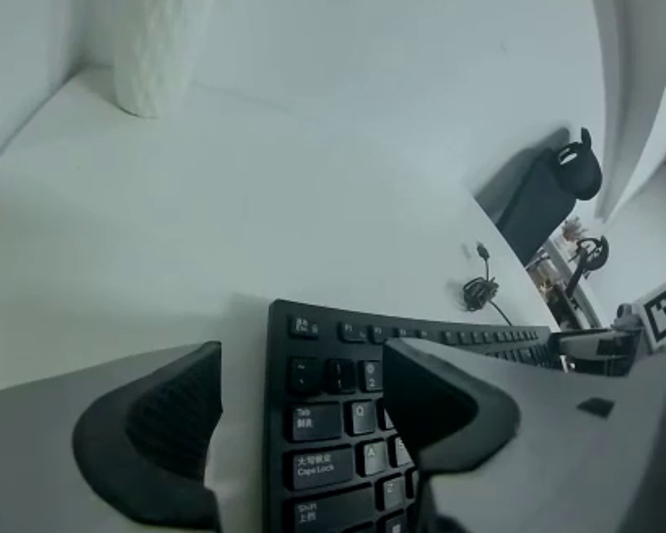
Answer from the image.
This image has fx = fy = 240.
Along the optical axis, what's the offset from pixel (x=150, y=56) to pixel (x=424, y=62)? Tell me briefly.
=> It's 6.8 inches farther away.
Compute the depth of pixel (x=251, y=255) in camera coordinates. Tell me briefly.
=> About 5.6 inches.
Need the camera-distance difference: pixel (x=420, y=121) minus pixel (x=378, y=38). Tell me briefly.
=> It's 6.0 inches farther away.
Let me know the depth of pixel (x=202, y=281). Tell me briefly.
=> Roughly 4.6 inches from the viewpoint.
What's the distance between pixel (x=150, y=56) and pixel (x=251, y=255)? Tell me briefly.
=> Roughly 6.9 inches in a straight line.
